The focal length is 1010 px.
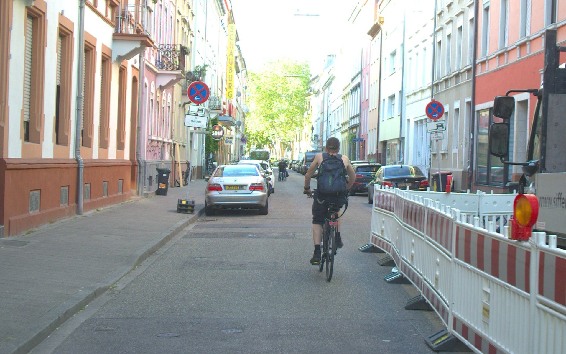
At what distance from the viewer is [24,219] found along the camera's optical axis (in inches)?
645

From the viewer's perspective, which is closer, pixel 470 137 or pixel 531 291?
pixel 531 291

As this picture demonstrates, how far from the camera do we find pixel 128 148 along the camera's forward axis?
28.6 metres

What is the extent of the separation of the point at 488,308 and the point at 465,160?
3500 centimetres

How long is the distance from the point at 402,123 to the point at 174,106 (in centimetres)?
2451

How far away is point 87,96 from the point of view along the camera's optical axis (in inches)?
851

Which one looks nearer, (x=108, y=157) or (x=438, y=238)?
(x=438, y=238)

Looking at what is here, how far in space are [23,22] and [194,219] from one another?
8.13 meters

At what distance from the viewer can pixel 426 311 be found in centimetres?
1010

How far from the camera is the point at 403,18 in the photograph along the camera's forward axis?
64676 mm

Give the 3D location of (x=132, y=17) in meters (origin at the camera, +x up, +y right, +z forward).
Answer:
(4.05, -3.89, 26.48)

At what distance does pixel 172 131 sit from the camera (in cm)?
4011

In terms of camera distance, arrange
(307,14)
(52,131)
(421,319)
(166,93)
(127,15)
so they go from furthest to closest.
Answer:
(307,14) > (166,93) > (127,15) > (52,131) > (421,319)

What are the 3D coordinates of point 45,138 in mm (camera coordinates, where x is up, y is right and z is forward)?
(634, -4280, 18344)

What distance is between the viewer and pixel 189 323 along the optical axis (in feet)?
30.2

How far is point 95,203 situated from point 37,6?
22.4 ft

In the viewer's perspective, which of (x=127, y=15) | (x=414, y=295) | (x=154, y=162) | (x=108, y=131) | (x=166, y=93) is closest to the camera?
(x=414, y=295)

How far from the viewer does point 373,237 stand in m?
19.8

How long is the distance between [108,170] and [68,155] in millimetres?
4268

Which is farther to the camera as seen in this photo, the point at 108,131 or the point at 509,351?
the point at 108,131

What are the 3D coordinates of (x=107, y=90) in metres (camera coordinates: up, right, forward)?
(1.98, -4.19, 24.40)

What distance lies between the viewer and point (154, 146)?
111 feet

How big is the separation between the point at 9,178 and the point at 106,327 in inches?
292
